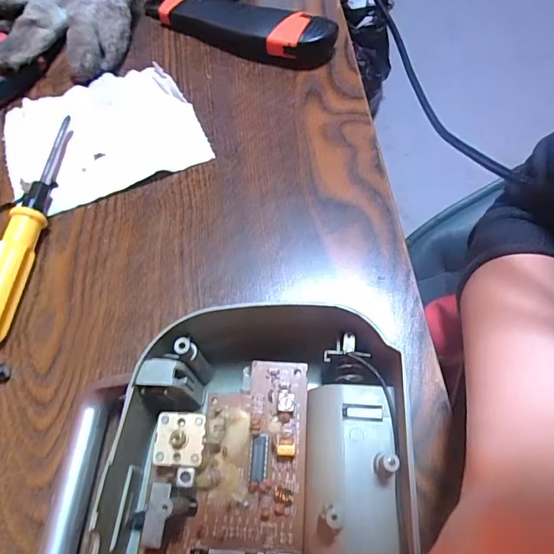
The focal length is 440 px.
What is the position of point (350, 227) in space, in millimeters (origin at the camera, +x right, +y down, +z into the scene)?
(46, -31, 279)

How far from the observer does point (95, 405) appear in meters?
0.212

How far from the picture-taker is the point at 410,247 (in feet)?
1.618

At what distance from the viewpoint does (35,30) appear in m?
0.331

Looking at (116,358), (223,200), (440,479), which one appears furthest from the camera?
(223,200)

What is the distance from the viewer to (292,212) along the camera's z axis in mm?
285

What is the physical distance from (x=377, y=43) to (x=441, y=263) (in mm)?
890

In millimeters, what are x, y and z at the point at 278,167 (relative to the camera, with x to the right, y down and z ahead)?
(1, -73, 299)

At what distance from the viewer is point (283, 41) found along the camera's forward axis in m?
0.326

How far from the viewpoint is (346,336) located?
204mm

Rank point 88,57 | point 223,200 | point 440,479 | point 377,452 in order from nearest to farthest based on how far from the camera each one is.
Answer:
point 377,452 → point 440,479 → point 223,200 → point 88,57

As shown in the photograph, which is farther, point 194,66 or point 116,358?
point 194,66

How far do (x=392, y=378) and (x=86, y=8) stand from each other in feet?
1.146

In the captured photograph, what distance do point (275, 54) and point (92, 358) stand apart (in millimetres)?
254

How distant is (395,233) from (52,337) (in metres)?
0.210

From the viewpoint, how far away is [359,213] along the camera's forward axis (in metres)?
0.283

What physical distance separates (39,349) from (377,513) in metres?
0.192

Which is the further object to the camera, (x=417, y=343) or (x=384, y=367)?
(x=417, y=343)

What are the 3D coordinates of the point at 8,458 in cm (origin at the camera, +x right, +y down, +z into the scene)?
(-13.3, 9.0, 21.9)

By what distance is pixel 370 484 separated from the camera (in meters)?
0.176

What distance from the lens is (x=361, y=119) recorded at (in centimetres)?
31.7

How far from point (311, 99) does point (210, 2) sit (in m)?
0.115

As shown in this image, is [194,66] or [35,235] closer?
[35,235]
